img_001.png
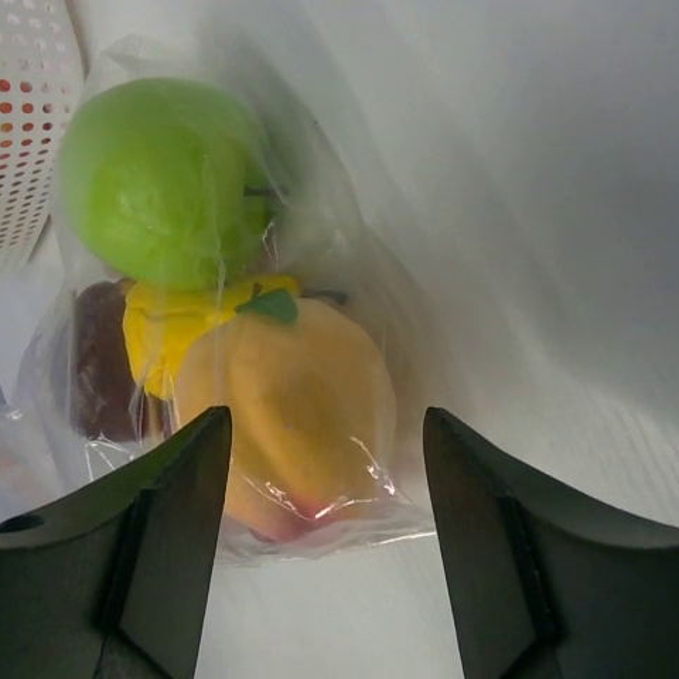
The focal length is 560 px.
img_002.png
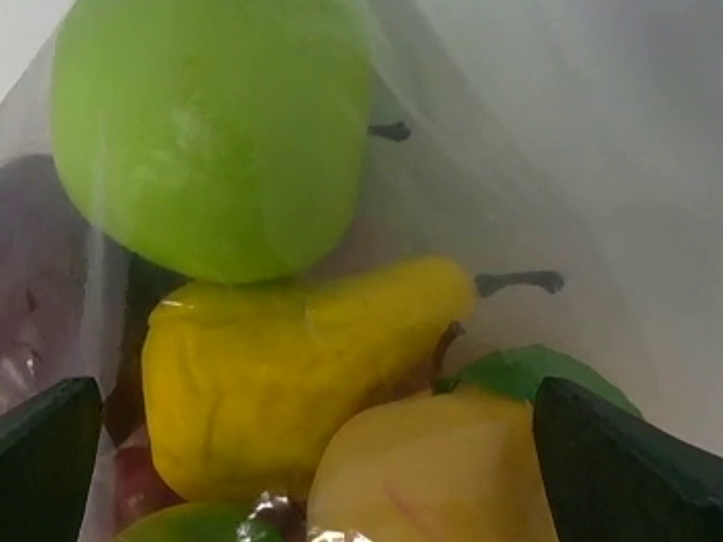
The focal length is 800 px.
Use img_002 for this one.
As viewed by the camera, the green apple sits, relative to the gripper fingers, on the left.
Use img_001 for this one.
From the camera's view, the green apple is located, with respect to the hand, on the left.
